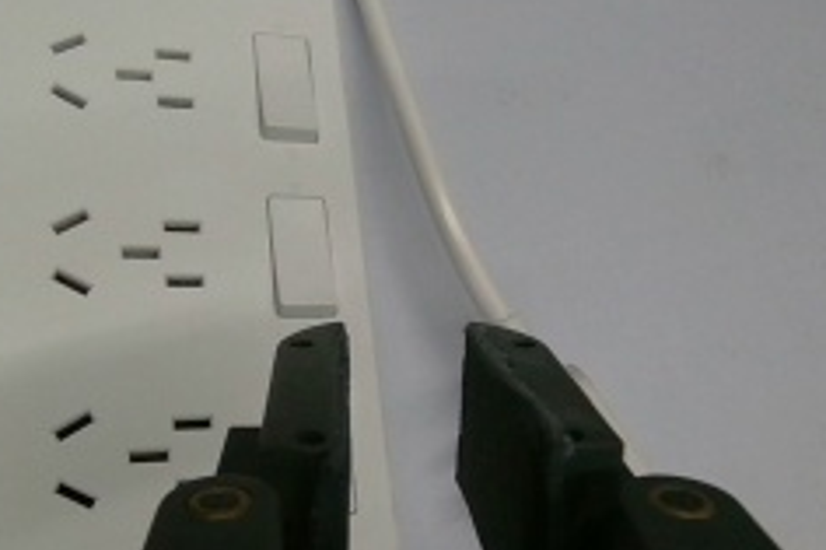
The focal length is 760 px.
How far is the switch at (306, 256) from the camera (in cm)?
17.6
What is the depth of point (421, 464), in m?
0.195
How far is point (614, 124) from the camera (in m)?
0.242
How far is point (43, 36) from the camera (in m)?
0.168
